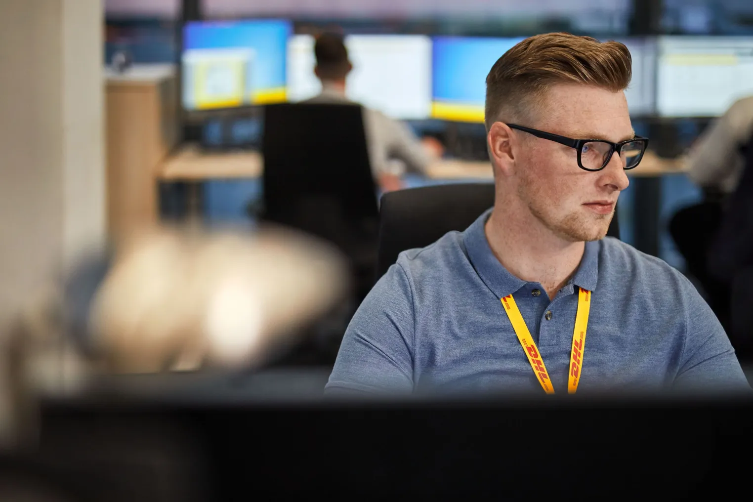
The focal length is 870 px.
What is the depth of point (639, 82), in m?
4.078
